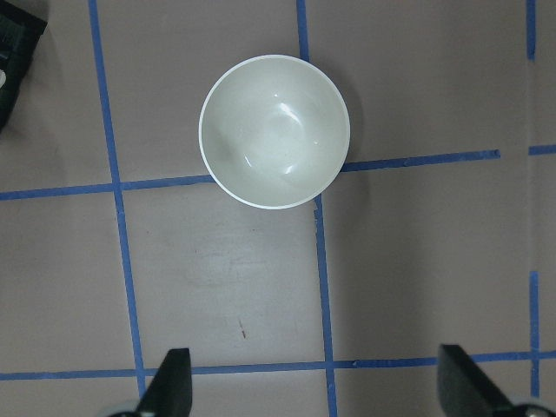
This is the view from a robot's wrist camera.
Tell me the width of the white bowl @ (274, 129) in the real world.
~0.148 m
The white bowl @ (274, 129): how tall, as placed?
~0.066 m
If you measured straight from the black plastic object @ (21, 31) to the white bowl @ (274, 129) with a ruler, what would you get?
~0.305 m
